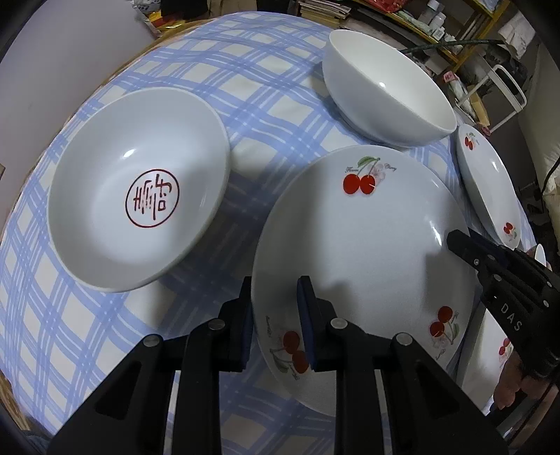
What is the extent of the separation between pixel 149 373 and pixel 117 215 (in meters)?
0.11

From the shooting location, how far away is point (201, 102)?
0.10 meters

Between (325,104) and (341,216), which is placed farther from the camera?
(325,104)

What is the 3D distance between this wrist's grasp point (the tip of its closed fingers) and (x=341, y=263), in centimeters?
4.5

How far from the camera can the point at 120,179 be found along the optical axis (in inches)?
4.64

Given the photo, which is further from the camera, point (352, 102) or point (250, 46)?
point (250, 46)

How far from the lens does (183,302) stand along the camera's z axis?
4.62 inches

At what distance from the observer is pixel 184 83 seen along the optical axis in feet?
0.51

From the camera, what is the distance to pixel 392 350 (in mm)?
64

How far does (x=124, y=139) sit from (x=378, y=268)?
196mm

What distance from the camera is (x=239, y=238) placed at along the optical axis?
13.0 cm

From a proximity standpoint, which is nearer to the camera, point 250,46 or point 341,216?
point 341,216

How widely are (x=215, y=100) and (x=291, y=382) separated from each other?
8.07 inches

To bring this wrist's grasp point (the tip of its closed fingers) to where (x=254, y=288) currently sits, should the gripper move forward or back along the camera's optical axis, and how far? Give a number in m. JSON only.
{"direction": "back", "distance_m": 0.032}

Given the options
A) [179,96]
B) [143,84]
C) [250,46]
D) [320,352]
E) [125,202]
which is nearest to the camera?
[320,352]

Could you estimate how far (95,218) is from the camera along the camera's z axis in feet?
0.35

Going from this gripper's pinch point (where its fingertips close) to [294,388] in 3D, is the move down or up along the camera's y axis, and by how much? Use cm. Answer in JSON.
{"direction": "down", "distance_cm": 5.3}

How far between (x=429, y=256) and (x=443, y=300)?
0.04 metres

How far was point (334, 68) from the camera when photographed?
0.12 metres

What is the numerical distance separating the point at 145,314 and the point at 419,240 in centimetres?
20.6

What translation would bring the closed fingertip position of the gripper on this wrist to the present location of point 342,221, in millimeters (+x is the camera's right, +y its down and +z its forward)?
(44, -39, 10)

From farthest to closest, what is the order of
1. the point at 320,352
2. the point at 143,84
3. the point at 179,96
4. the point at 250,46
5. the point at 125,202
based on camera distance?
the point at 250,46 → the point at 143,84 → the point at 125,202 → the point at 179,96 → the point at 320,352

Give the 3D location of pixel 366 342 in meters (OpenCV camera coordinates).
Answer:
(0.032, 0.041, 0.065)

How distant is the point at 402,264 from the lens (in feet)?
0.47

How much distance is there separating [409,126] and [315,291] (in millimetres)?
131

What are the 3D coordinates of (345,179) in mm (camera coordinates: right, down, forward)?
(45, -32, 136)

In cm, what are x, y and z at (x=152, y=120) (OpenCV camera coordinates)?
(-7.7, -6.7, 10.6)
